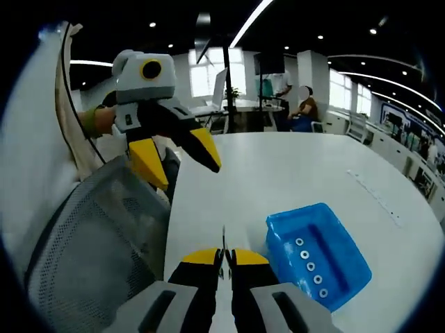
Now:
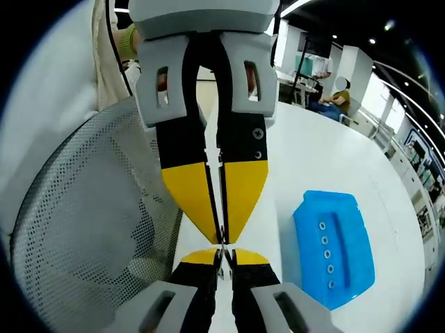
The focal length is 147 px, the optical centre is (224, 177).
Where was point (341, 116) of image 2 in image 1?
[312, 123]
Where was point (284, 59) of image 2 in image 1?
[246, 86]
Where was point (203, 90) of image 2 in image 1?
hidden
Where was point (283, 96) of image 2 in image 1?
[253, 122]
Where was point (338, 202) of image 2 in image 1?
[310, 214]
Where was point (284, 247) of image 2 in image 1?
hidden
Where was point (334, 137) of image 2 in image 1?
[303, 149]
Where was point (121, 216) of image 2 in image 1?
[115, 266]
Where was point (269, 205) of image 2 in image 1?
[241, 237]
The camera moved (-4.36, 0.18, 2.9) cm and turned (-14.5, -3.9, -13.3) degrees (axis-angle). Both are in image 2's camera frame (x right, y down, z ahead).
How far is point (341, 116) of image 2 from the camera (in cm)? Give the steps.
In image 1: (312, 123)
Lens distortion: too large to triangulate
Estimated depth ≈ 136.2 cm
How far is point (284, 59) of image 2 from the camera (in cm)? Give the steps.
In image 1: (246, 86)
Lens distortion: too large to triangulate
Estimated depth ≈ 276.2 cm
